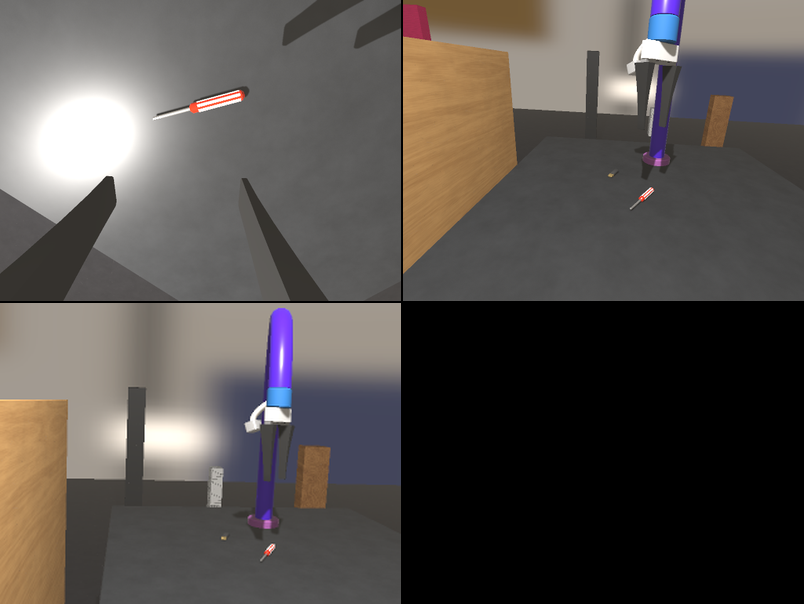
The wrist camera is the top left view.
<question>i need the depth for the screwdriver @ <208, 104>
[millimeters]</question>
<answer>268mm</answer>
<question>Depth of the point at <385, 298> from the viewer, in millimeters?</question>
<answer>1314mm</answer>
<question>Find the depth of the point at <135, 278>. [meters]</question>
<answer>1.302m</answer>
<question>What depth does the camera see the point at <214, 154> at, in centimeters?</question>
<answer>30.7cm</answer>
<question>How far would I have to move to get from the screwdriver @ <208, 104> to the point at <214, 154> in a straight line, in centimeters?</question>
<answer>7.3cm</answer>
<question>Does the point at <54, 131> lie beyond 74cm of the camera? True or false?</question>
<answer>false</answer>
